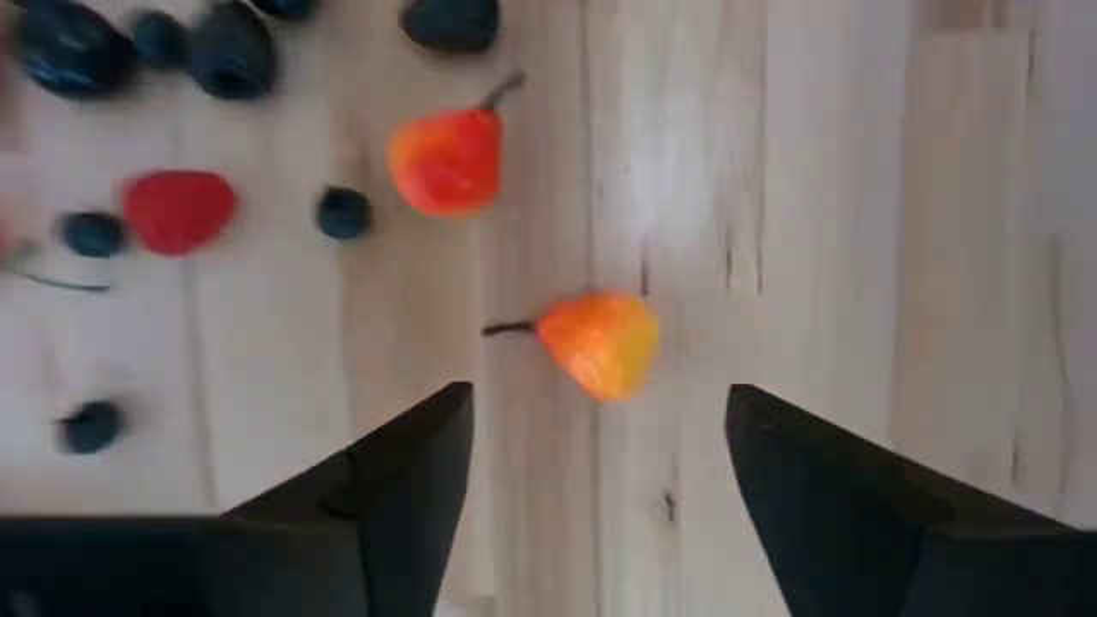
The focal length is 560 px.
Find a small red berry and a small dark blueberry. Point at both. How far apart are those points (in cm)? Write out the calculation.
Small red berry: pixel (177, 203), depth ≈ 14.8 cm
Small dark blueberry: pixel (345, 221), depth ≈ 15.7 cm
Gap in the image plane ≈ 4.2 cm
Depth gap = 15.7 − 14.8 = 0.9 cm
Total distance = √(gap in the image plane² + depth gap²) = √(4.2² + 0.9²) = 4.3 cm
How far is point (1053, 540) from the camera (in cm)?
4.5
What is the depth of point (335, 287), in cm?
16.9
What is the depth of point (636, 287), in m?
0.173
